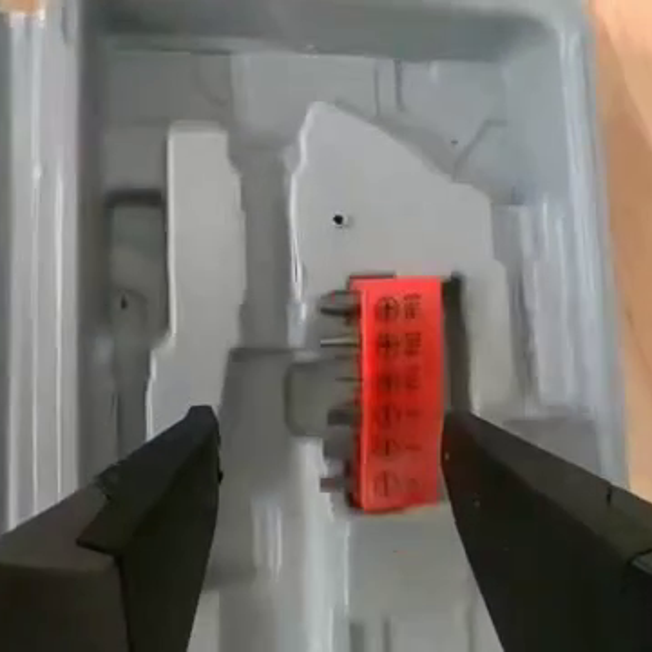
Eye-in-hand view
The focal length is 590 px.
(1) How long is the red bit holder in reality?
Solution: It's about 4.9 centimeters long.
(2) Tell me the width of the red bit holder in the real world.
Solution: About 1.9 centimeters, judging by the image.
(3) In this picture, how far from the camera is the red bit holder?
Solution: I'd say 12.4 centimeters.
